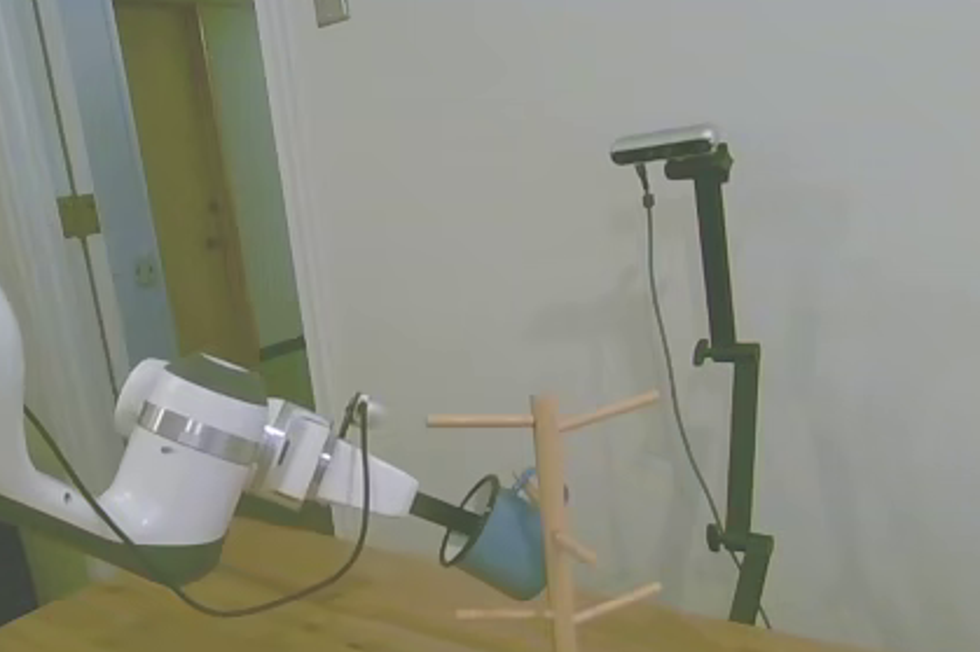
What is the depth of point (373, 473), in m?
0.722
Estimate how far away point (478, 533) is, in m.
0.817
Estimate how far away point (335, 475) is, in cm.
72.5
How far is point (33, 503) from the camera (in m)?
0.600
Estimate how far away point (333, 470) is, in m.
0.726
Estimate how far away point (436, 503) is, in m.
0.806
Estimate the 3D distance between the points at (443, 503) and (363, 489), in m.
0.113
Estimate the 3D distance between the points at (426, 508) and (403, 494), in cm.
8.6
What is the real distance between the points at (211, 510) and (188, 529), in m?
0.022
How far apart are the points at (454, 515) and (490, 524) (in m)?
0.035
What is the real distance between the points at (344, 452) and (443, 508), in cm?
12.9
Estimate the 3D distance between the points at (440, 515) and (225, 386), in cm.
23.7
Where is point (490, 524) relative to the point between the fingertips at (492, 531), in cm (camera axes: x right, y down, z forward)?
-0.3, -0.7, -0.8
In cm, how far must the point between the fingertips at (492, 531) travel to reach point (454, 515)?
4.2
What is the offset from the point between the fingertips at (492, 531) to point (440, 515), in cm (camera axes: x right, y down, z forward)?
-4.8, -1.7, -2.0
